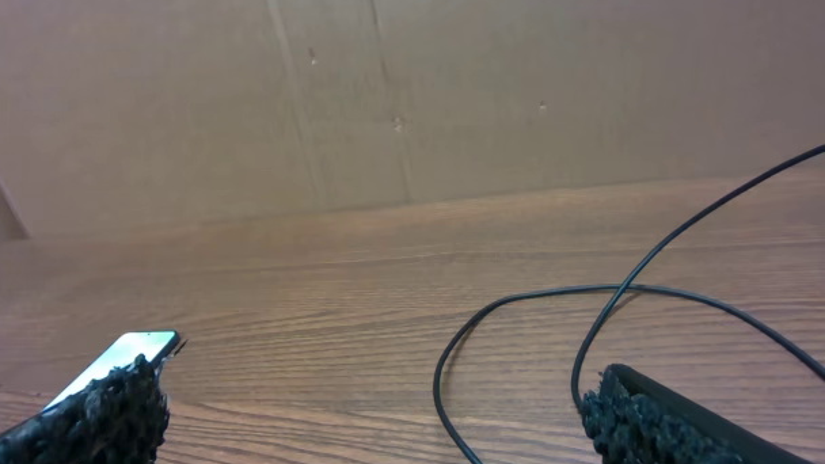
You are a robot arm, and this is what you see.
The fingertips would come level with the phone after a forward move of 28 centimetres.
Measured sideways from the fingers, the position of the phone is 24 centimetres left.
